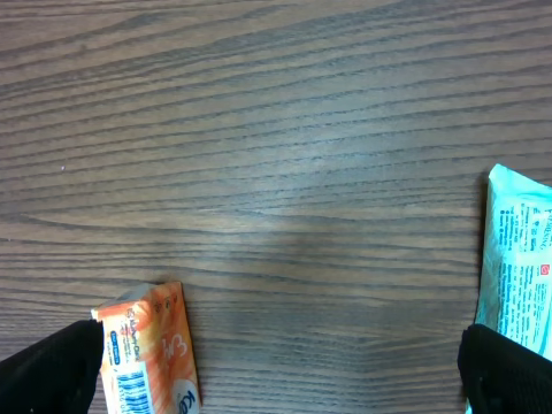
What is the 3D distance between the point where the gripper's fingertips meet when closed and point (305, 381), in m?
0.131

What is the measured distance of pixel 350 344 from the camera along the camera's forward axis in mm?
207

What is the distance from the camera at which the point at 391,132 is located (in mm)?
209

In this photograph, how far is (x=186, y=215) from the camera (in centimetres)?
21.8

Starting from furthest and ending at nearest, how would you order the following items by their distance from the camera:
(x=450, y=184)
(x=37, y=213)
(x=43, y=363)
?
(x=37, y=213)
(x=450, y=184)
(x=43, y=363)

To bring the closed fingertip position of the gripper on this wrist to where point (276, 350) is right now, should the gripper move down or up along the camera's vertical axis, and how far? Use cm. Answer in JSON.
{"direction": "down", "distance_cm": 4.6}

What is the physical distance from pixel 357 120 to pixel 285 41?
0.062 m

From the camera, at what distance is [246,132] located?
0.216 m

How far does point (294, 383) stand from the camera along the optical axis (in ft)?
0.687

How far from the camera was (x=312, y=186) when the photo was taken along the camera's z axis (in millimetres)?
212

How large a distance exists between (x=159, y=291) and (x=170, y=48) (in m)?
0.140

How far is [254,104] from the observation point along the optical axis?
0.709ft

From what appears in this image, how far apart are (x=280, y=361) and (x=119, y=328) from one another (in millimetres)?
91

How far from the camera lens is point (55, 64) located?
0.228 meters

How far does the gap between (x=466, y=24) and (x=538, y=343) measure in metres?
0.173

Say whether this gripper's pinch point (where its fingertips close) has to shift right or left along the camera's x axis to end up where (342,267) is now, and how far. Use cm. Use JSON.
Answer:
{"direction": "right", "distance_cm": 3.6}

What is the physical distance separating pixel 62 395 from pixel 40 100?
20.5 centimetres

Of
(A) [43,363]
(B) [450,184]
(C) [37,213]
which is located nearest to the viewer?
(A) [43,363]

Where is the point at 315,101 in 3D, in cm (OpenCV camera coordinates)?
(2.3, -6.0, 21.3)

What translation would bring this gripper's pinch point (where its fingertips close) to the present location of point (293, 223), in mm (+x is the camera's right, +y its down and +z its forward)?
(9, -25, 117)

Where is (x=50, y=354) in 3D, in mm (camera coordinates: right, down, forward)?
(-46, 30, 76)

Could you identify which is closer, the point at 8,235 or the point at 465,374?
the point at 465,374

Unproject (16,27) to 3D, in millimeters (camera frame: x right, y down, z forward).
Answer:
(-160, -111, 231)

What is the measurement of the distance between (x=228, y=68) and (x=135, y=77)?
56mm

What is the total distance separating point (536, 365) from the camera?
0.069 metres

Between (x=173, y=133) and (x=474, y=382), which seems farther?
(x=173, y=133)
